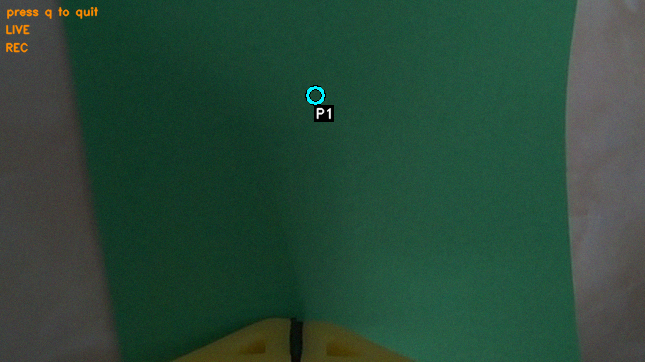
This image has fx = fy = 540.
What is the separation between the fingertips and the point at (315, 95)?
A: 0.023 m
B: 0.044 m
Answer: B
